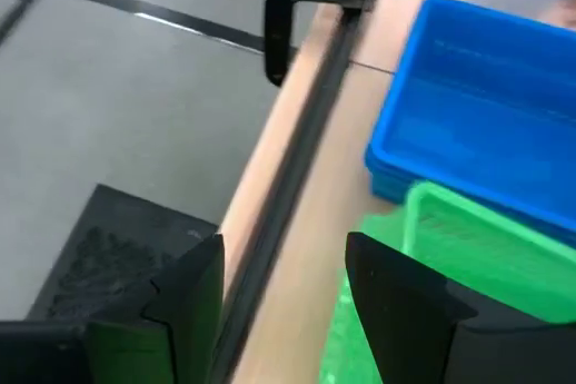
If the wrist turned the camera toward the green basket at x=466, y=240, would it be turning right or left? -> right
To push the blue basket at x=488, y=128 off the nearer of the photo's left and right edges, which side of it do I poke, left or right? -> left
